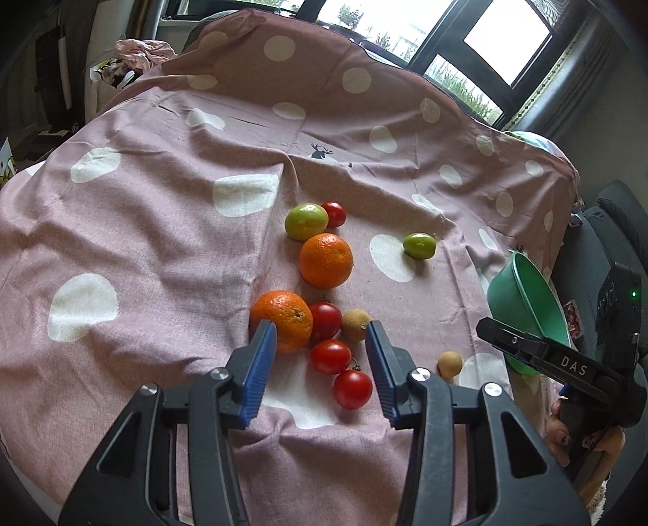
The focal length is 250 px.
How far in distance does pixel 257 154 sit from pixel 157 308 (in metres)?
0.191

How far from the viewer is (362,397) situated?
0.498 ft

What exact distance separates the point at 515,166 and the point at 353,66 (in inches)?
21.30

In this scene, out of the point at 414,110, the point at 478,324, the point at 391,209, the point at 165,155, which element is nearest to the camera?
the point at 478,324

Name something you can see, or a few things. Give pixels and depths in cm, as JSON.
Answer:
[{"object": "bowl", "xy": [510, 291], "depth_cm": 25.4}, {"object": "pink dotted cloth", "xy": [161, 211], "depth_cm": 18.2}, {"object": "green fruit", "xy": [306, 221], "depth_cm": 22.4}, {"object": "brown round fruit", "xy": [355, 323], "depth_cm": 18.8}]

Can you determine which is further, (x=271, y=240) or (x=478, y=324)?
(x=271, y=240)

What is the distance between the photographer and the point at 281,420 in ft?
0.379

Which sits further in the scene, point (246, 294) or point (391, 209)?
point (391, 209)

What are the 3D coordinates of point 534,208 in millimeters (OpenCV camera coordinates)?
(606, -163, 514)

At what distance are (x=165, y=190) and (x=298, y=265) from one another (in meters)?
0.155

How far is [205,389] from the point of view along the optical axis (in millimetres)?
68

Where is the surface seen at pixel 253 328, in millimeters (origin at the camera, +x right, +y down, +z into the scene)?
(-45, 40, 148)

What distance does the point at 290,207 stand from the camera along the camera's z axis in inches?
10.42

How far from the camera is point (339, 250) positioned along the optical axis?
0.199 meters

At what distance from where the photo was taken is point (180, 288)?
158 millimetres

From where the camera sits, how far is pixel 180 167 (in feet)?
0.690

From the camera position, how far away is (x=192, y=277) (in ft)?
0.528

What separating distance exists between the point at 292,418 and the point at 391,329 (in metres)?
0.132
